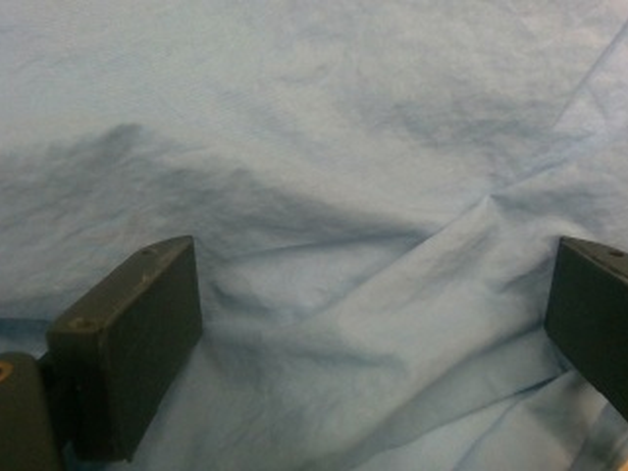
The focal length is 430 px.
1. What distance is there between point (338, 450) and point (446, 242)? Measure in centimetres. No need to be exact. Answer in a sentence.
A string stretched from point (338, 450) to point (446, 242) would measure 5 cm.
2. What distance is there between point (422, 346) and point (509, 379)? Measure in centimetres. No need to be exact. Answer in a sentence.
A string stretched from point (422, 346) to point (509, 379) would measure 2 cm.
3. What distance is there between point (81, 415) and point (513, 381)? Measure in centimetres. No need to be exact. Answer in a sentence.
A string stretched from point (81, 415) to point (513, 381) would measure 8 cm.
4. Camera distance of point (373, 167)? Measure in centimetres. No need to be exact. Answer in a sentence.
From where the picture was taken, point (373, 167) is about 12 cm away.
